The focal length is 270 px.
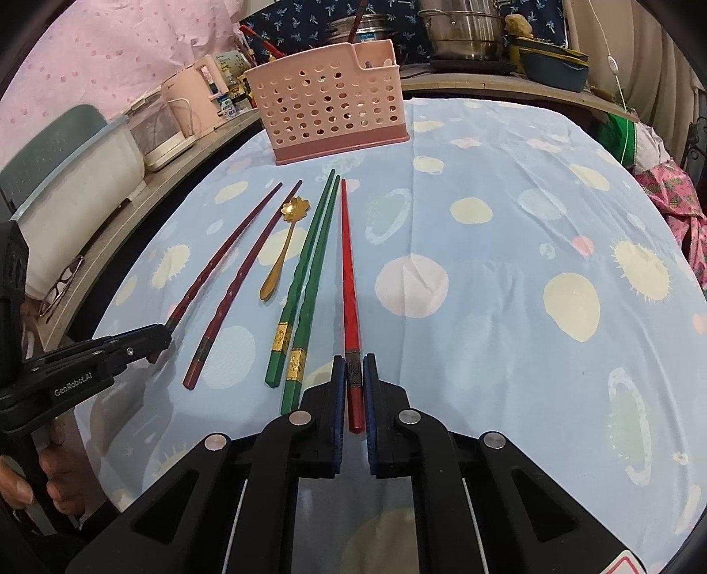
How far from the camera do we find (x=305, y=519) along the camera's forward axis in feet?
0.309

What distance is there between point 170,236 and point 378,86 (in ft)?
1.075

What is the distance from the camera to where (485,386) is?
11.7 cm

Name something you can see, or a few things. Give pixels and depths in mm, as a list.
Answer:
- bright red chopstick (347, 269): 180 mm
- pink basket (327, 115): 280 mm

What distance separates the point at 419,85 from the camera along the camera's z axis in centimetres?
50.3

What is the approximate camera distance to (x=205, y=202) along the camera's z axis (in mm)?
331

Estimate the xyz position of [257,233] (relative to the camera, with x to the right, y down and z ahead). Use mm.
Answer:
(-92, -59, 242)

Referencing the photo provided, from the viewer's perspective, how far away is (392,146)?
29.5cm

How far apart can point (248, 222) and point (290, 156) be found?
0.442ft

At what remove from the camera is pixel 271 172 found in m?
0.329

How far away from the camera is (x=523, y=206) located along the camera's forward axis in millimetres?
186

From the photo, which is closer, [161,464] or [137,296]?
[161,464]

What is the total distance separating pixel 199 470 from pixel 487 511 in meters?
0.072

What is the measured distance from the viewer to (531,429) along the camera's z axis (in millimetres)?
97

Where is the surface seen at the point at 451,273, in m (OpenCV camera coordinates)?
(0.060, -0.014, 0.163)

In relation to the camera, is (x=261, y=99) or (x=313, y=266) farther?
(x=261, y=99)

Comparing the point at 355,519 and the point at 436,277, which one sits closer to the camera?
the point at 355,519

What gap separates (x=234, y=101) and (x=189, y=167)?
56.9 cm
